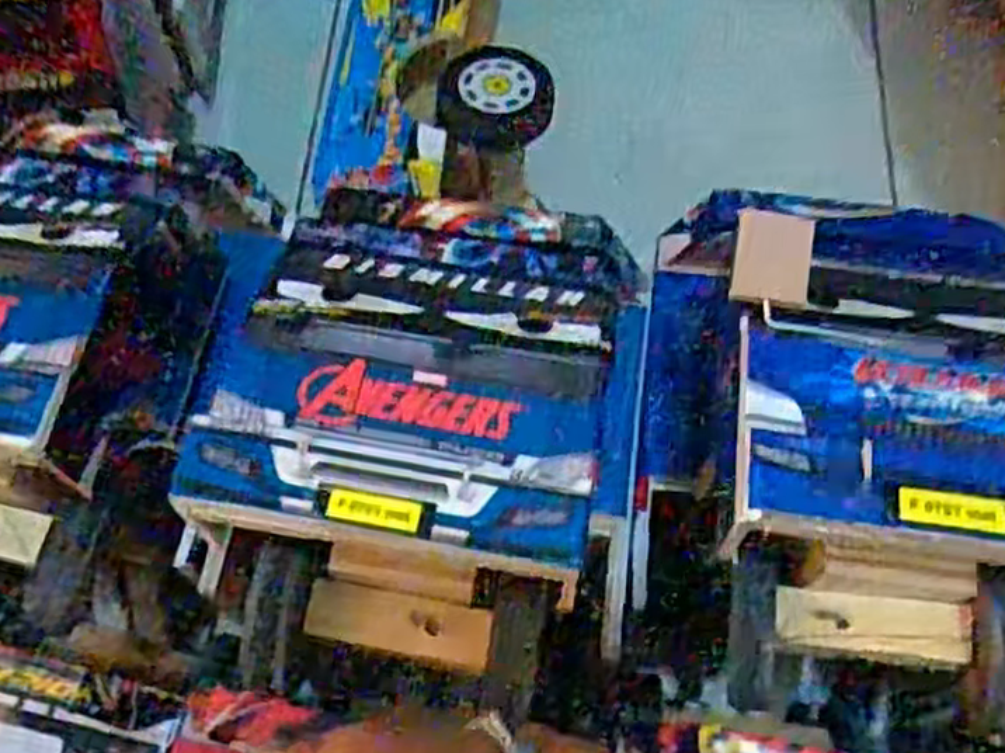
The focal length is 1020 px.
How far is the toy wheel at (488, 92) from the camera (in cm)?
55.0
